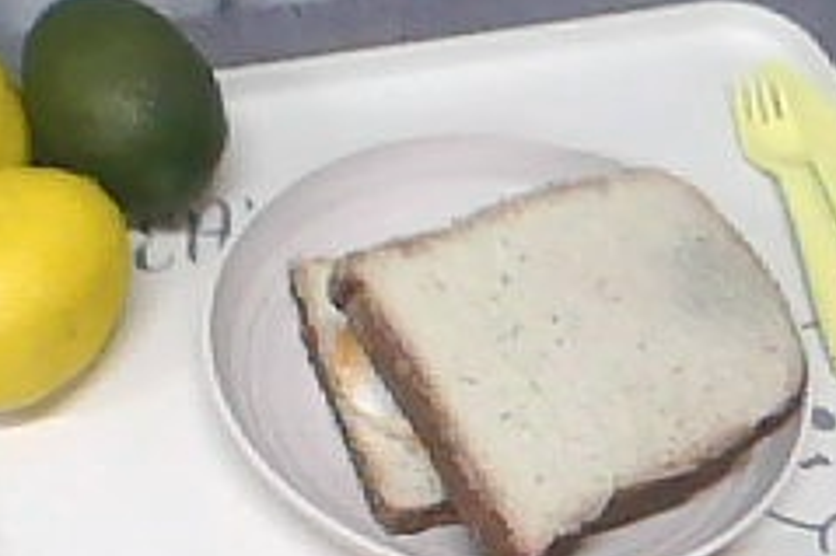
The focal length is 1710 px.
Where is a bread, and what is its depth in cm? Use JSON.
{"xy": [589, 347], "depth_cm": 51.7}
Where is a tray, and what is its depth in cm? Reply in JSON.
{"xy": [106, 515], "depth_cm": 51.5}
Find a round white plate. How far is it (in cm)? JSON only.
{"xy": [355, 201], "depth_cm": 61.7}
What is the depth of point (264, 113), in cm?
64.4
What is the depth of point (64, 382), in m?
0.529
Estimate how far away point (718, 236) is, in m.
0.556
